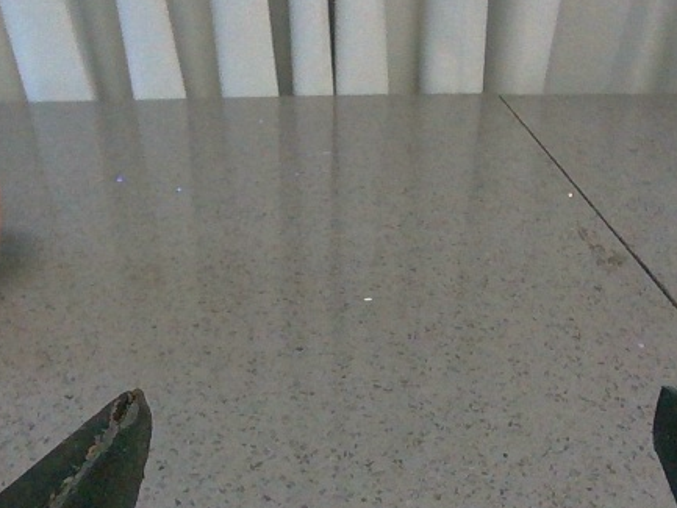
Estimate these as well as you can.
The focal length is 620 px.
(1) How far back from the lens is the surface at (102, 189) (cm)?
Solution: Approximately 50.0 cm.
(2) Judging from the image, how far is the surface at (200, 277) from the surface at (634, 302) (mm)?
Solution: Approximately 251 mm.
